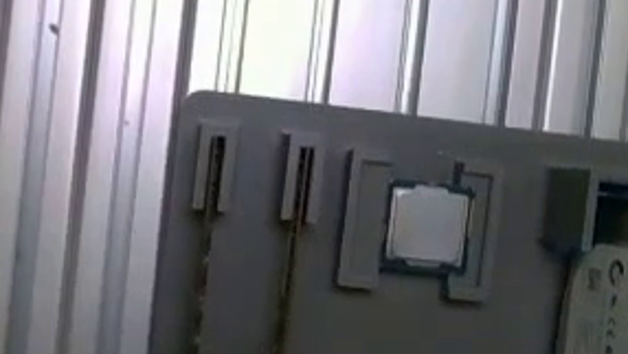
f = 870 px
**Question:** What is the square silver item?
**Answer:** It is a computer processor (CPU).

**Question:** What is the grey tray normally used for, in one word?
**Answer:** Holding

**Question:** how wide is the small square chip at pixel (431,227), more than 0.016 m? Yes or no?
**Answer:** Yes

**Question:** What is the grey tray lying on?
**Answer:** The grey tray is on a ridged, silvery surface.

